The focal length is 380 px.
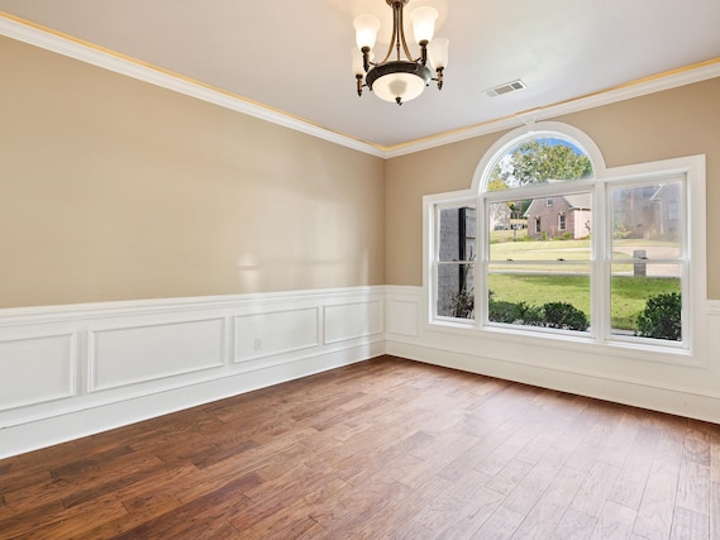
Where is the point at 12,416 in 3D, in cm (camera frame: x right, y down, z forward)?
(-230, 97, 252)

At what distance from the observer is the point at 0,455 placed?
247 centimetres

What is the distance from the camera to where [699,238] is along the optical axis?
3045mm

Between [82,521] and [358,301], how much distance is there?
3.42 meters

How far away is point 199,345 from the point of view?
341cm

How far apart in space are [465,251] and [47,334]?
411 centimetres

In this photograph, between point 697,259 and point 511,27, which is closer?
point 511,27

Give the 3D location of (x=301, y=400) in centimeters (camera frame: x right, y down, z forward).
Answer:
(-54, 122, 353)

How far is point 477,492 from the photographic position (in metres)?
2.12

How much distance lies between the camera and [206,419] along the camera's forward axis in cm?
311

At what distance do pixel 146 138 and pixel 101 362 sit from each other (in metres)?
1.80

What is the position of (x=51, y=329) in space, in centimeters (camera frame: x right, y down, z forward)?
(-215, 41, 266)

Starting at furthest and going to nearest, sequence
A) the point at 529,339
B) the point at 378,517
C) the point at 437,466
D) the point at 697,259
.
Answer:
1. the point at 529,339
2. the point at 697,259
3. the point at 437,466
4. the point at 378,517

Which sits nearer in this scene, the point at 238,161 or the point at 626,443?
the point at 626,443

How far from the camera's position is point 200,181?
3423 mm

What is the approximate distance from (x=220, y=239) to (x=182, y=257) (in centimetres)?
39

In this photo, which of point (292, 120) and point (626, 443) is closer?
point (626, 443)

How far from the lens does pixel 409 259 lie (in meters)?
5.07

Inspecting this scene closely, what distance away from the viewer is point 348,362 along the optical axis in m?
4.76

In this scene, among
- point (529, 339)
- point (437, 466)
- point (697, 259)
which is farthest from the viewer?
point (529, 339)

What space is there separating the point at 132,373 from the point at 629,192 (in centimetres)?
461

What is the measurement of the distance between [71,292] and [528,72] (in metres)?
3.93

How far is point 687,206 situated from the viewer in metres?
3.17
